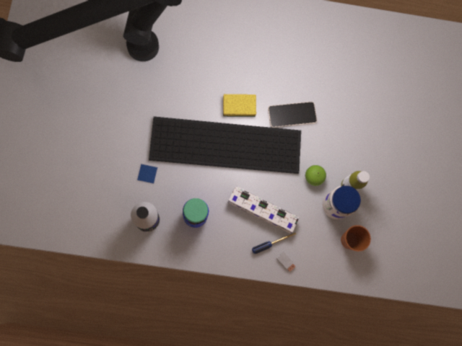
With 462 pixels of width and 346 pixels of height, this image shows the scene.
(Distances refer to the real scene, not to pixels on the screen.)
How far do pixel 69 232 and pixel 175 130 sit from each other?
41.0 cm

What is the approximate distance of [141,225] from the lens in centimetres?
136.4

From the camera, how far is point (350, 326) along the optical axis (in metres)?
2.128

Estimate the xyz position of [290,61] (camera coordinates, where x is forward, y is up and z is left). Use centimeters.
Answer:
(161.8, 33.9, -18.1)

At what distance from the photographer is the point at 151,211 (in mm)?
1358

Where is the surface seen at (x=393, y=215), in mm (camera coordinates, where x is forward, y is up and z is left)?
(1544, -125, -473)

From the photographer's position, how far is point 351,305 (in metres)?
2.146

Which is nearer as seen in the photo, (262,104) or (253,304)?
(262,104)

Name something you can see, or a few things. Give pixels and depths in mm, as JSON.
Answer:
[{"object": "screwdriver", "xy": [268, 244], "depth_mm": 1481}, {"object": "cup", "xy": [356, 238], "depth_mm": 1518}]

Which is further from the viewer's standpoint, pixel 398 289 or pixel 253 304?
pixel 253 304

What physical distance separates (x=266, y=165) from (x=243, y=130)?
0.399 ft

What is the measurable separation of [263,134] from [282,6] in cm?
42.4

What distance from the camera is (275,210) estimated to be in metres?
1.482

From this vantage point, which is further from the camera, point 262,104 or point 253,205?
point 262,104

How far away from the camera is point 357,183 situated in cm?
144.0

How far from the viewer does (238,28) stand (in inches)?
64.10

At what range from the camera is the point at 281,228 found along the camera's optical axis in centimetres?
149.4

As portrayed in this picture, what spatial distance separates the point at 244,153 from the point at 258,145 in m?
0.049
